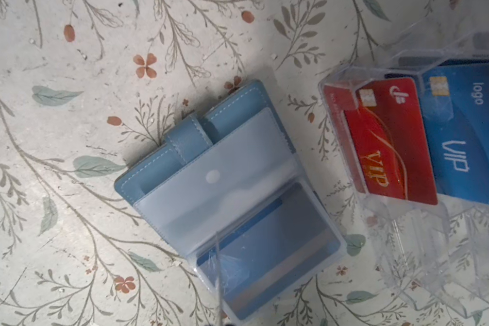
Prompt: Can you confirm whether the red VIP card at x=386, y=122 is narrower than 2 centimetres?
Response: nope

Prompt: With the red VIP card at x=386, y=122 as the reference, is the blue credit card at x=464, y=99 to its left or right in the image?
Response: right

